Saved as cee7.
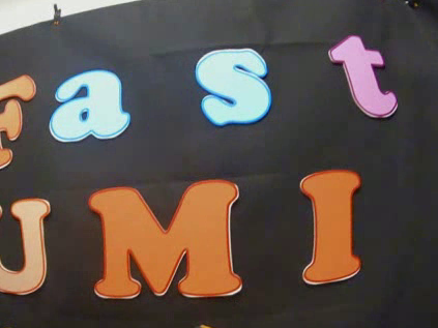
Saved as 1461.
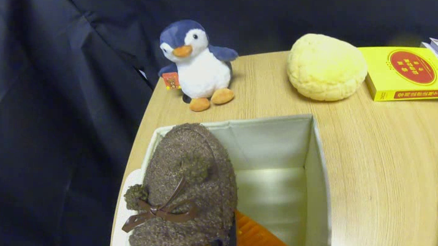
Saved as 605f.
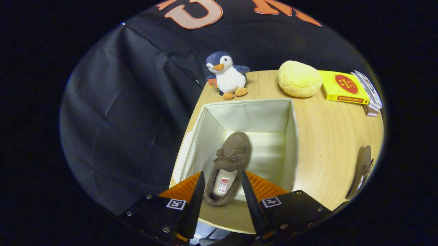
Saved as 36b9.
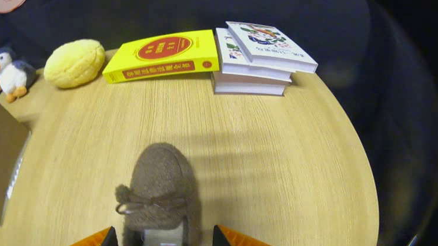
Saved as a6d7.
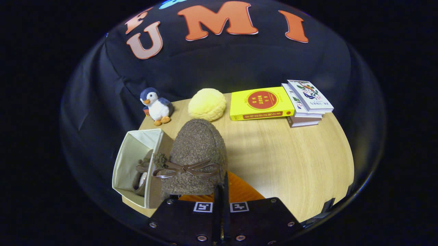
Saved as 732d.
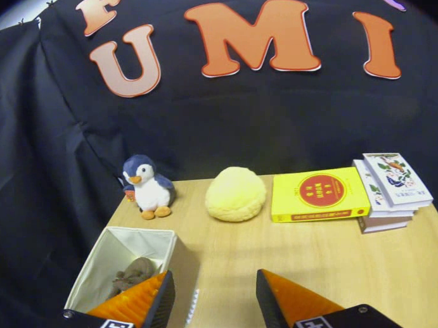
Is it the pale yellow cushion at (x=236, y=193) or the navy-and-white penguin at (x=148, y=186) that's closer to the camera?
The pale yellow cushion, I think.
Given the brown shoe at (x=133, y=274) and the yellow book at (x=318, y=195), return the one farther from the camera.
The yellow book.
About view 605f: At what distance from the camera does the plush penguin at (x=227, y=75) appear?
That's 38.5cm.
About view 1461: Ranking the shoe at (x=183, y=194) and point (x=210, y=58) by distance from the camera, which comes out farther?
Farther: point (x=210, y=58)
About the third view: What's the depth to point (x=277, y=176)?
Around 23.6cm.
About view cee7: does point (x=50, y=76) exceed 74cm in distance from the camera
yes
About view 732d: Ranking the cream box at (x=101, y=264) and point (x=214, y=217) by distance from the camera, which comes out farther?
Looks like point (x=214, y=217).
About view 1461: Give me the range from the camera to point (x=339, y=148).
The depth is 31.6cm.
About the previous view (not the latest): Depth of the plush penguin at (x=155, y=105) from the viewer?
Its depth is about 48.1cm.
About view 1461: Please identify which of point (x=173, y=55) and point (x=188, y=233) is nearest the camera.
Point (x=188, y=233) is nearer.
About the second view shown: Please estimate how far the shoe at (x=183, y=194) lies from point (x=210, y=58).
I'd say 36.0cm.
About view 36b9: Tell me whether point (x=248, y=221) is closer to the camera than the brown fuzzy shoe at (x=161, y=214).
no
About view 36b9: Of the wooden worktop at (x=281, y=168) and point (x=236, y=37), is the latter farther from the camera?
yes
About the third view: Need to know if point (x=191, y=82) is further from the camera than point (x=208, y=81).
yes
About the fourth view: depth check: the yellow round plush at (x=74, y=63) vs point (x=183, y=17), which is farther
Point (x=183, y=17) is further.
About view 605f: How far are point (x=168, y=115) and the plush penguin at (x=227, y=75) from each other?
Approximately 62.4cm.
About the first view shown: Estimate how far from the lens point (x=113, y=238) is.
The depth is 79.2cm.
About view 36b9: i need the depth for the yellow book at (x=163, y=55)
Looks like 38.0cm.
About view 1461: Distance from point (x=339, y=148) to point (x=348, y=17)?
Just about 45.2cm.
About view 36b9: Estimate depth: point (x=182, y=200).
The camera is 17.9cm from point (x=182, y=200).
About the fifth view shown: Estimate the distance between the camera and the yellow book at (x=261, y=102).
43.9cm.
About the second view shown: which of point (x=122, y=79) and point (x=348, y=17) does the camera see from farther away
That would be point (x=122, y=79).
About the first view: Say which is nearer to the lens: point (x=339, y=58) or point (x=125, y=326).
Point (x=125, y=326) is closer to the camera.
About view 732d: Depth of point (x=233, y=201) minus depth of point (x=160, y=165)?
Just about -43.4cm.
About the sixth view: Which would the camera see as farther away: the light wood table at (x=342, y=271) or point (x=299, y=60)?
Probably point (x=299, y=60).
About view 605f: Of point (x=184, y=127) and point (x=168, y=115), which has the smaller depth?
The nearer one is point (x=168, y=115).
